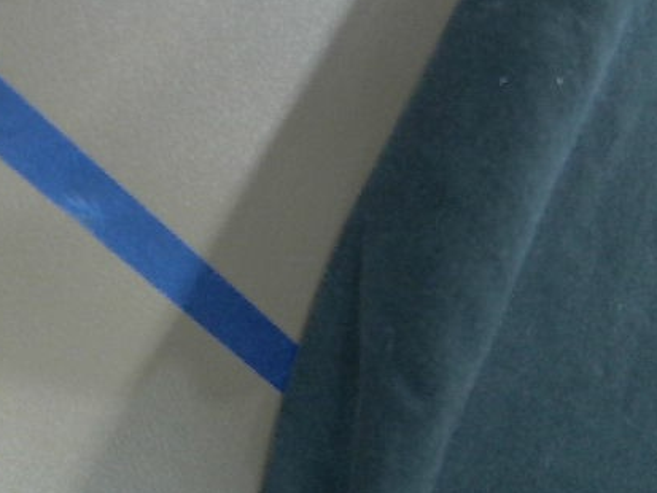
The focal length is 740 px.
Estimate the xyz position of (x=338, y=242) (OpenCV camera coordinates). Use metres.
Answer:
(0.002, -0.001, 0.152)

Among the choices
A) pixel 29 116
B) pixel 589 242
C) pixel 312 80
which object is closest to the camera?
pixel 29 116

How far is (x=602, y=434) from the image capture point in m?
0.185

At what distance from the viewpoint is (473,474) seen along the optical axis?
0.554 feet

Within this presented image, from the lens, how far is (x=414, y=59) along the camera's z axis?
148 millimetres

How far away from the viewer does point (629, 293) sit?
18.3 cm

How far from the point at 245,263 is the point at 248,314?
0.011 meters

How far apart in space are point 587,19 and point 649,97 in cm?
3.9

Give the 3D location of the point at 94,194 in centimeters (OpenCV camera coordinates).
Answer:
(-4.1, -0.9, 12.8)

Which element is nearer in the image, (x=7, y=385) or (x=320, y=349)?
(x=7, y=385)

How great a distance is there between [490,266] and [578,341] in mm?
48

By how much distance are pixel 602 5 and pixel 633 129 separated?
38mm

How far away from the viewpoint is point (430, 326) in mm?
141

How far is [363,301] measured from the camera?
0.483ft

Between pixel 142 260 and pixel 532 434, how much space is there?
3.93 inches

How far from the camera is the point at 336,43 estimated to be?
5.48 inches

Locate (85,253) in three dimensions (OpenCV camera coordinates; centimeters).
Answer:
(-4.3, 0.1, 13.0)

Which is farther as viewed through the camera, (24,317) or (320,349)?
(320,349)

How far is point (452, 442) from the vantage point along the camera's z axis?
0.164 metres

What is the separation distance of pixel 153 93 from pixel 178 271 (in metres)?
0.033

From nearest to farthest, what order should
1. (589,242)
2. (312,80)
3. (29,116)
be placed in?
(29,116) → (312,80) → (589,242)

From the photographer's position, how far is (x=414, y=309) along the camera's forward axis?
142 millimetres

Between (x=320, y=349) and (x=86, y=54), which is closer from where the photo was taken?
(x=86, y=54)
